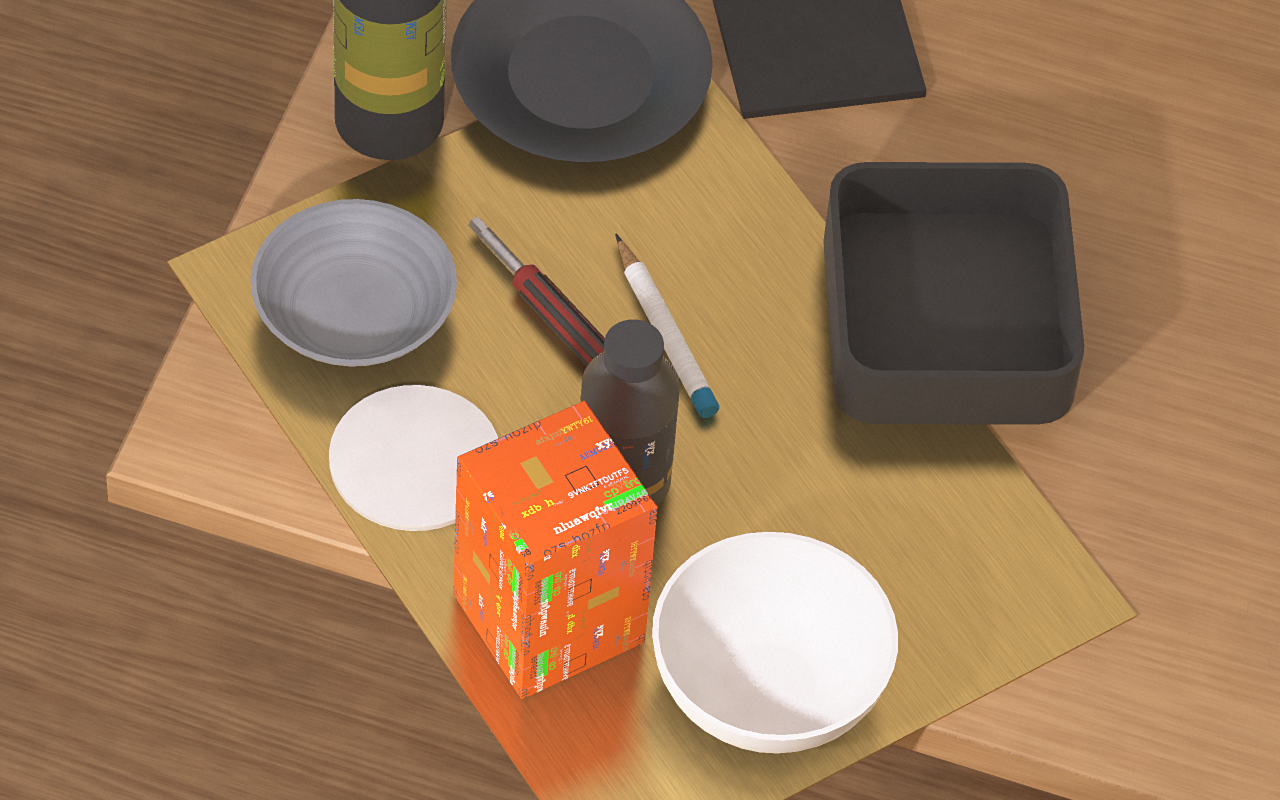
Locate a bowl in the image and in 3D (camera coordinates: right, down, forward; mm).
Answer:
(774, 641), at (68, 123, 2356)

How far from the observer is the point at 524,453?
2.268 meters

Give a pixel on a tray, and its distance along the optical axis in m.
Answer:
[952, 293], 2.490 m

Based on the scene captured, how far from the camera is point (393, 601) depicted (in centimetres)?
309.6

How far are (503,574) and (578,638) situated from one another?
0.209ft

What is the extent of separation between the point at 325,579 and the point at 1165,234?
2.592ft

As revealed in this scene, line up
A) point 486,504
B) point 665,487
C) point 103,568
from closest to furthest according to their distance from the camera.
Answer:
1. point 486,504
2. point 665,487
3. point 103,568

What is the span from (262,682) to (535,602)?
820 millimetres

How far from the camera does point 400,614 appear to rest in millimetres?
3090

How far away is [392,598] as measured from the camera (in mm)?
3097

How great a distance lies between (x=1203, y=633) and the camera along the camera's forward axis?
7.802ft

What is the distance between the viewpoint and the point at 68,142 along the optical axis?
3307mm

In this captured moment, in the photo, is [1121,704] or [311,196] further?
[311,196]

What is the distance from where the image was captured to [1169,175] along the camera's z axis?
2.550 meters

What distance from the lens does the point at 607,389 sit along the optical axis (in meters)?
2.329

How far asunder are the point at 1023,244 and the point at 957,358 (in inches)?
3.42

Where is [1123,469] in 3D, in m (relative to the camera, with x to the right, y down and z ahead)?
(0.254, 0.036, 2.435)

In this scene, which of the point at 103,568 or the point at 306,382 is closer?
the point at 306,382

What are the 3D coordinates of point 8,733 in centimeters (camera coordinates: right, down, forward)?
(-41.2, 21.7, 302.3)
